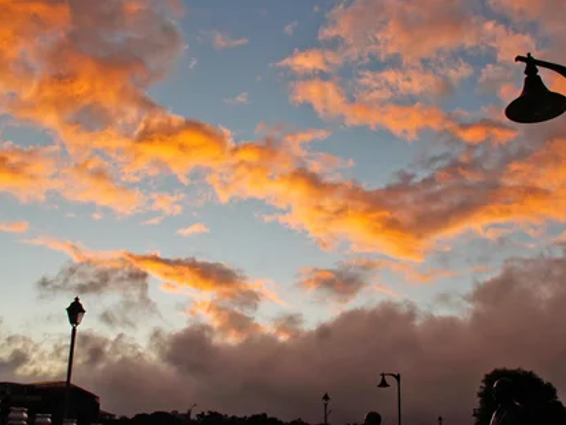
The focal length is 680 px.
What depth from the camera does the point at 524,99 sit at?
8193 millimetres

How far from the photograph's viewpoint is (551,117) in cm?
833

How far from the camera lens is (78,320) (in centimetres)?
2050

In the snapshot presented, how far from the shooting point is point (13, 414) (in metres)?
16.1

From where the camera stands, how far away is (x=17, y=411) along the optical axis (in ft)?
52.7

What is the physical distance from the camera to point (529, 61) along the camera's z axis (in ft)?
26.9
